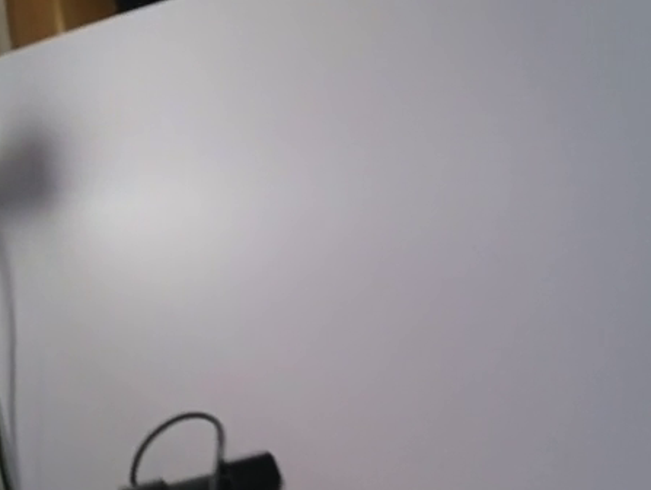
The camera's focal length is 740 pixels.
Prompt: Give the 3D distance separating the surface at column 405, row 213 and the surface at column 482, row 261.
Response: About 10.0 cm

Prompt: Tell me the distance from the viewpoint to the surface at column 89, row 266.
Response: About 82.1 cm

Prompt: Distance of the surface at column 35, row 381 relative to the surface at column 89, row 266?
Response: About 14.5 cm

